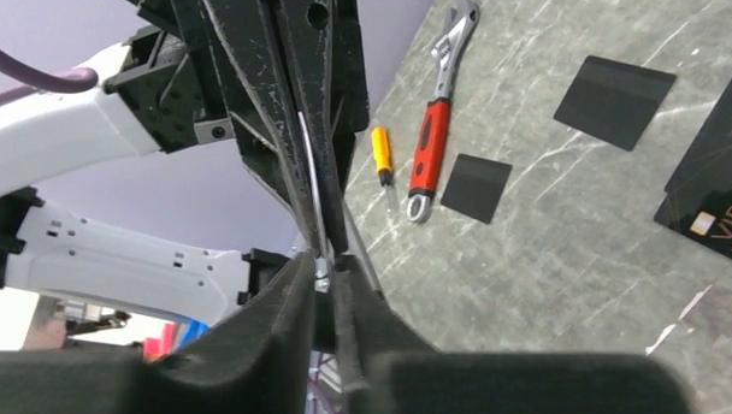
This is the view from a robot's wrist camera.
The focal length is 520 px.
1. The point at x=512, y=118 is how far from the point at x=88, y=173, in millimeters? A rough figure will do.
Around 575 mm.
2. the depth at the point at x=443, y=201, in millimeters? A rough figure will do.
Around 514 mm.
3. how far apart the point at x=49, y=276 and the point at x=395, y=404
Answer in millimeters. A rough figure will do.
Around 470 mm.
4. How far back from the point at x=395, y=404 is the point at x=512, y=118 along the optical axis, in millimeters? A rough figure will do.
Around 428 mm.
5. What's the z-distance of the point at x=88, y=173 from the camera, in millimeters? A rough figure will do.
Around 712 mm.
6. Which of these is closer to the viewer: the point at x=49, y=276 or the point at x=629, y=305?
The point at x=629, y=305.
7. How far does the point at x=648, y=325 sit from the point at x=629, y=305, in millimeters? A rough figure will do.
Around 17 mm.
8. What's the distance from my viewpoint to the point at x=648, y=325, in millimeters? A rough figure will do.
Around 299 mm.
